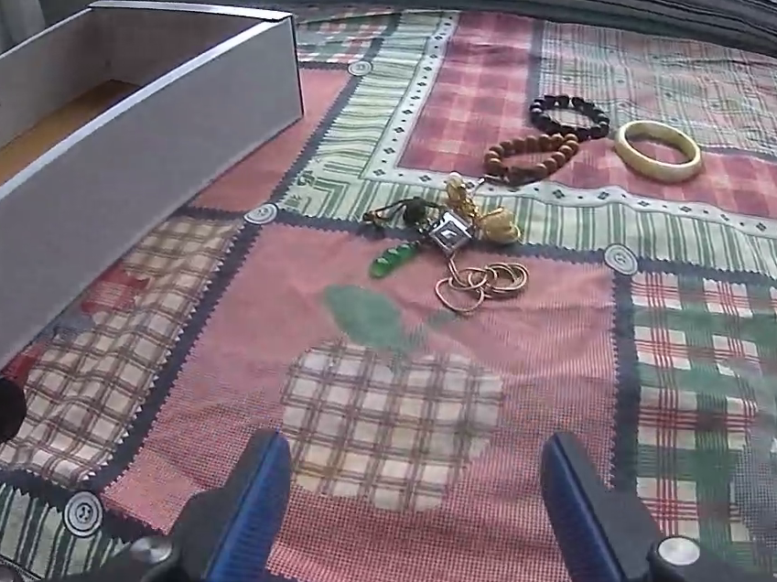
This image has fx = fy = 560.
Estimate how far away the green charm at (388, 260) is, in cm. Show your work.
Actual size ~ 3.5 cm
Endpoints: (369, 274), (415, 243)
Size in pixels = sqrt((415 - 369)**2 + (274 - 243)**2) = 55 px
Distance = focal length * actual size / size in pixels = 560 * 3.5 / 55 = 35.6 cm
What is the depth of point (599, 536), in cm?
8.2
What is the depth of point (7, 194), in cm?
25.8
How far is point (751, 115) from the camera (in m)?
0.48
